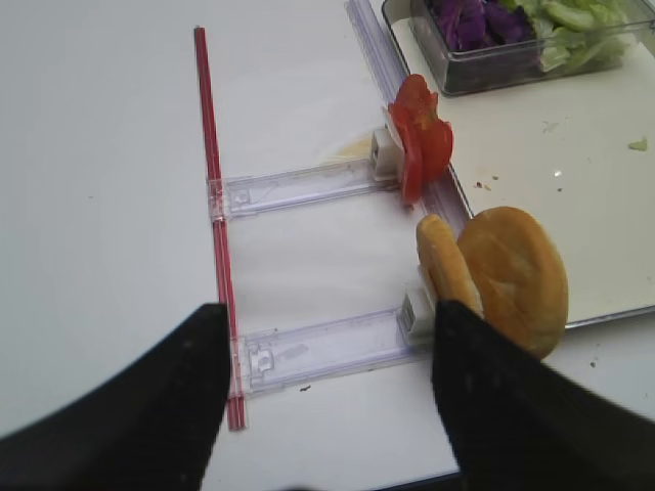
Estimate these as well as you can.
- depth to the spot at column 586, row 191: 0.396m
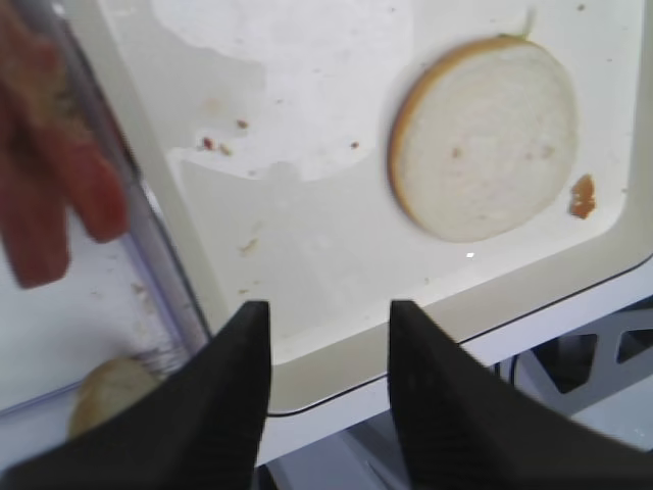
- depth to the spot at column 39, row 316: 0.204m
